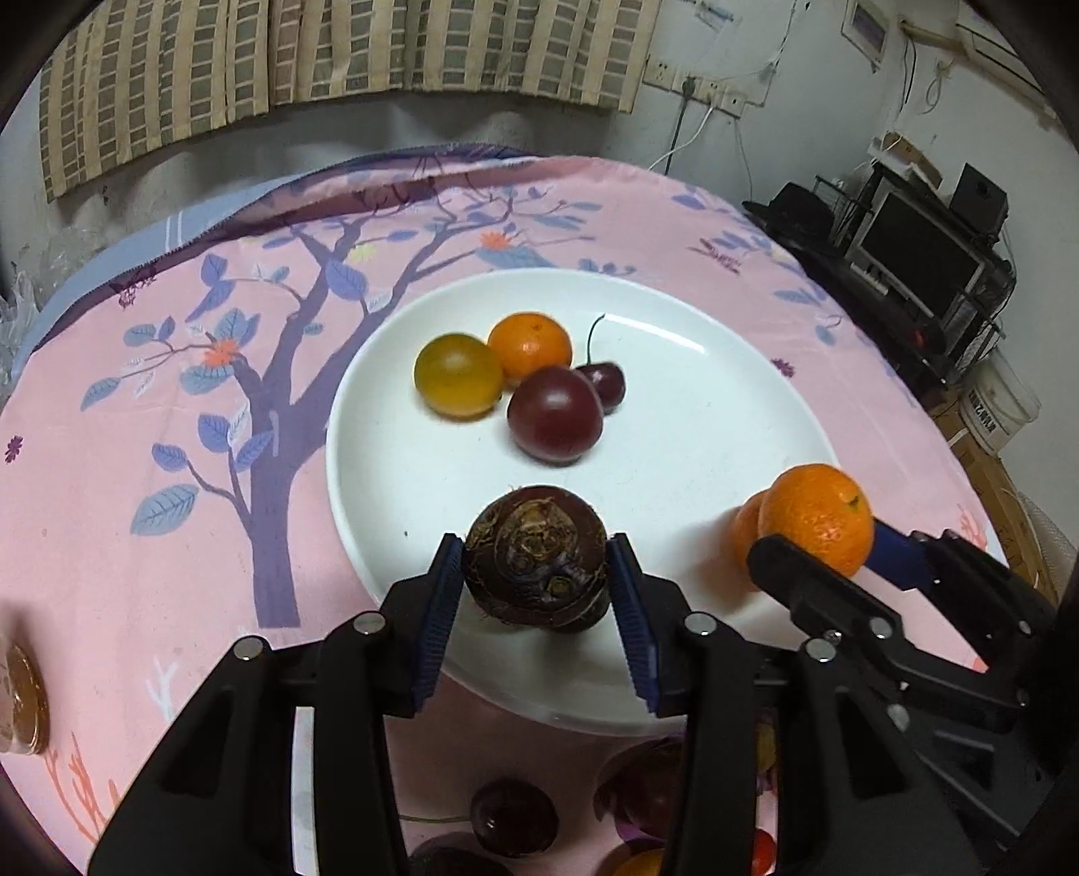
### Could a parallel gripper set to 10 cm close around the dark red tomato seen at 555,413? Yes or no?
Yes

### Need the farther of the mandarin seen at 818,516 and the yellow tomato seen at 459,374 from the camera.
The yellow tomato

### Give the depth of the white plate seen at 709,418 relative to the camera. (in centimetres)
23.0 cm

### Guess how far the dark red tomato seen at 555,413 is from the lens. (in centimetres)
16.7 cm

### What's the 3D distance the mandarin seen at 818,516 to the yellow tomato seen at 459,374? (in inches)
5.8 in

